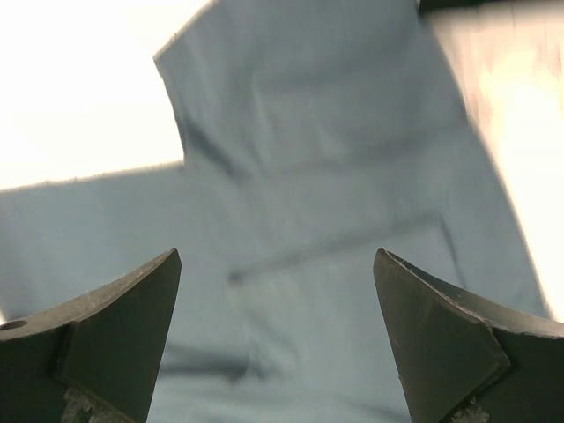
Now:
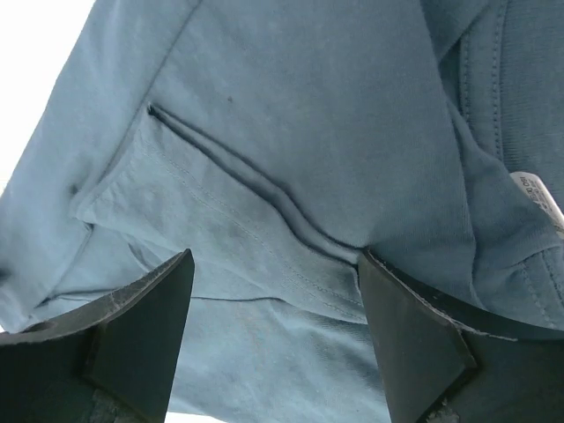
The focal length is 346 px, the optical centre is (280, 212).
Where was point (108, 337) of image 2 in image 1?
on the gripper
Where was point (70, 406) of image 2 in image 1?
on the gripper
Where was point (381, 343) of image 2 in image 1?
on the gripper
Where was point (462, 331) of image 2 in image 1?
on the gripper
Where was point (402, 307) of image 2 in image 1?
on the gripper
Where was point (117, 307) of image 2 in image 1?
on the gripper
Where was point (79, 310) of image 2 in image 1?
on the gripper
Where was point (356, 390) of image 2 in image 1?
out of view
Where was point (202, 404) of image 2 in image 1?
out of view
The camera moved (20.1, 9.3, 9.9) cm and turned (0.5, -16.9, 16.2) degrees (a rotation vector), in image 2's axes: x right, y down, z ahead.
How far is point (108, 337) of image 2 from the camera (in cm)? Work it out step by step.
Match in image 1: it moves with the camera, so can't triangulate
Estimated depth ≈ 7.6 cm
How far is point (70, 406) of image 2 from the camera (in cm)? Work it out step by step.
Match in image 1: it moves with the camera, so can't triangulate
Estimated depth ≈ 6.6 cm
